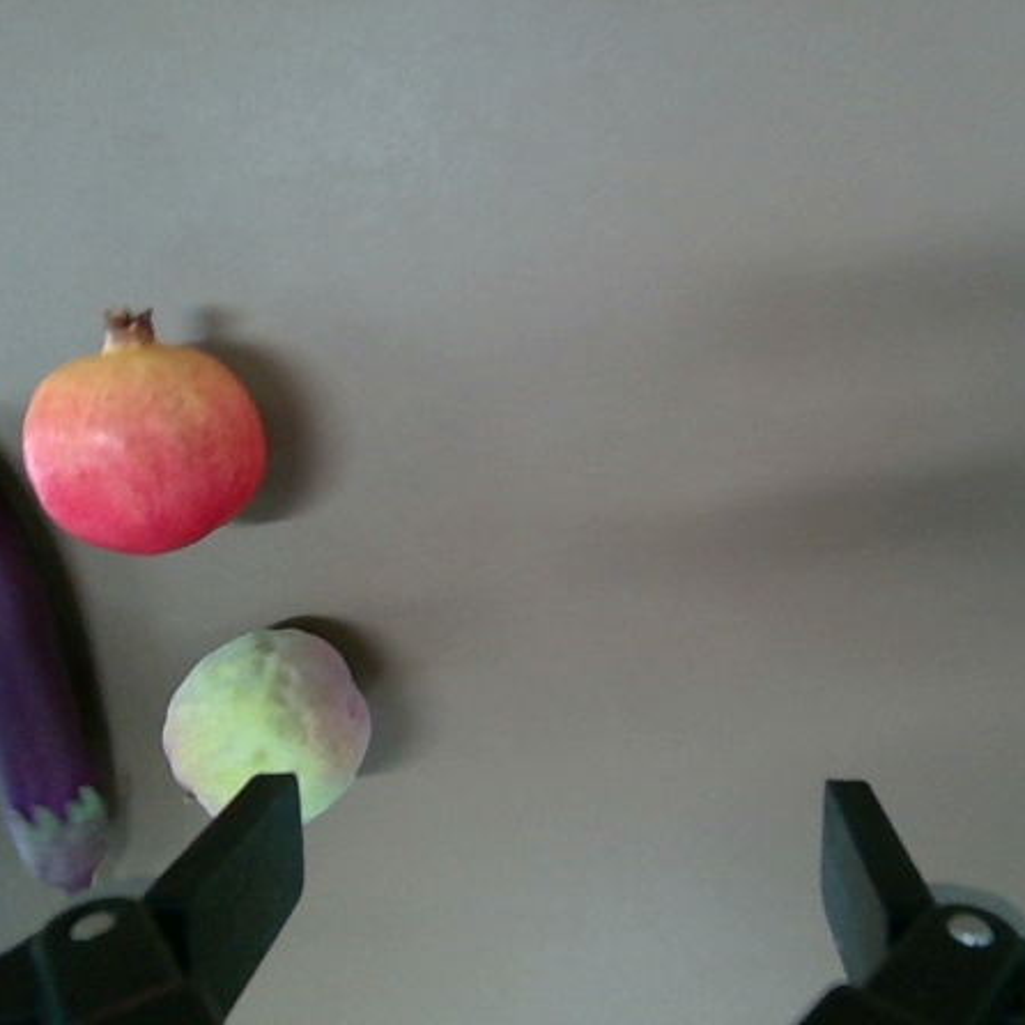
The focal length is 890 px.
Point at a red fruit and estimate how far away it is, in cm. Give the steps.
Location: (143, 442)
Opposite edges: (63, 527), (222, 363)
Span in the image = sqrt((222 - 63)**2 + (527 - 363)**2) = 228 px
Real span ~ 7.6 cm
Distance from the camera = focal length * real span / span in the image = 890 * 7.6 / 228 = 29.7 cm
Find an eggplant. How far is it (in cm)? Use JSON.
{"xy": [1, 637], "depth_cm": 35.6}
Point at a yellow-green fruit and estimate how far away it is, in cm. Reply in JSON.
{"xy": [260, 715], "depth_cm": 33.1}
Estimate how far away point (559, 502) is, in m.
0.350
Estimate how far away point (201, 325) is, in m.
0.345
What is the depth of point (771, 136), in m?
0.300
